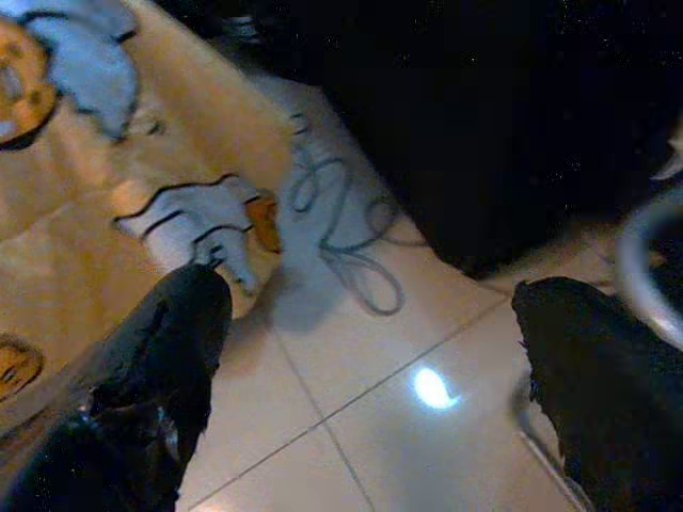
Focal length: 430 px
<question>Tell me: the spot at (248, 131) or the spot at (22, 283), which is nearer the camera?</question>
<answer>The spot at (22, 283) is closest.</answer>
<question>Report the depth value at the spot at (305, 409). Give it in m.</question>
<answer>It's 0.687 m away.</answer>
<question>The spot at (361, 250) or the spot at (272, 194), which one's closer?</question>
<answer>The spot at (272, 194) is nearer the lens.</answer>
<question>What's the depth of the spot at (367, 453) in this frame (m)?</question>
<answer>Depth: 0.647 m.</answer>
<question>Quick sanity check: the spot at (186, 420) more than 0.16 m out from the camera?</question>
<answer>No</answer>
